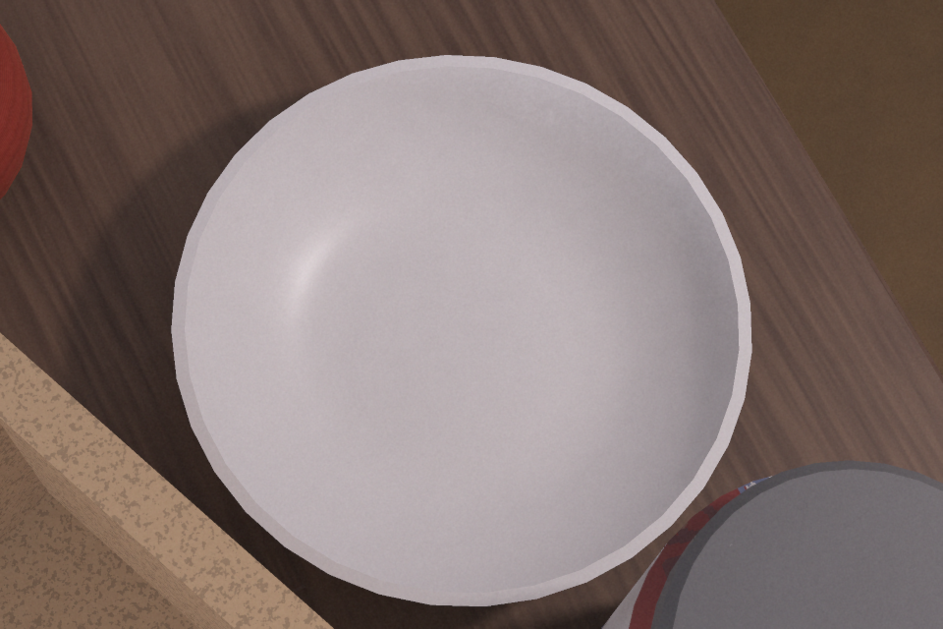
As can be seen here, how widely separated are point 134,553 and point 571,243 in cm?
13.6

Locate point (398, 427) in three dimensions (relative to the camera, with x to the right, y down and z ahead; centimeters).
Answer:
(-1.7, 2.7, 43.7)

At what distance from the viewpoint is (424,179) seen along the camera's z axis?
1.491ft

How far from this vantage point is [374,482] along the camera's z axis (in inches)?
16.97

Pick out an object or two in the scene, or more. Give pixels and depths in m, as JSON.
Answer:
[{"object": "bowl", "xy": [462, 330], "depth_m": 0.446}]

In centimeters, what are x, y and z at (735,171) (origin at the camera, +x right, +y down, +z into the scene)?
(6.7, -3.6, 46.8)

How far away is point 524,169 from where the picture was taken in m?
0.45

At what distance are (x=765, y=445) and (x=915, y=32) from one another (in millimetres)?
790

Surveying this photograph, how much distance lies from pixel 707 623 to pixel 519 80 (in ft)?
0.60

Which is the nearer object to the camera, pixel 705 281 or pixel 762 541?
pixel 762 541

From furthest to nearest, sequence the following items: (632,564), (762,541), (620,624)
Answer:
(632,564) > (620,624) > (762,541)

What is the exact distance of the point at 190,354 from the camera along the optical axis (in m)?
0.42

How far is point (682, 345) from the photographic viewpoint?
0.44 meters

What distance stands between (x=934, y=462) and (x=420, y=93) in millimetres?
154

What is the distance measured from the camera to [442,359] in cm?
44.3

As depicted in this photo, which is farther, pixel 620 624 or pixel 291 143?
pixel 291 143

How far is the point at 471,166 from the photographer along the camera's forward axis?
0.45 metres

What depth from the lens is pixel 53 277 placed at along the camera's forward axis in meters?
0.45
